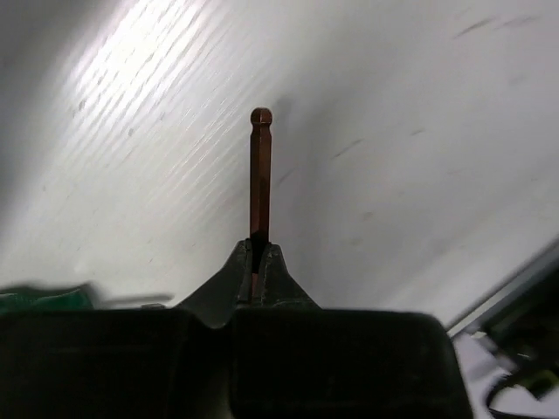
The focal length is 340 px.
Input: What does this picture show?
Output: A dark gripper holds a thin brownish rod with a rounded tip above a pale, scuffed surface, with a bit of green at the left and a dark object at the lower right.
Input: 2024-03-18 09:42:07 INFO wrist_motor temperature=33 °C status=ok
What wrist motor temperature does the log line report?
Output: 33 °C
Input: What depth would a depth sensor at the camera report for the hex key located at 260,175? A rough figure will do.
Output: 6 inches
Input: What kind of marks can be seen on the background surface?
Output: It has small dark scuffs and streaks.
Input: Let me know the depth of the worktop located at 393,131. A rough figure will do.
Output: 7 inches
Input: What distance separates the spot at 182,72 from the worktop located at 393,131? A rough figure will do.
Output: 4 inches
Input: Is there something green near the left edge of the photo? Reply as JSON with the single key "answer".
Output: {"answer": "yes"}
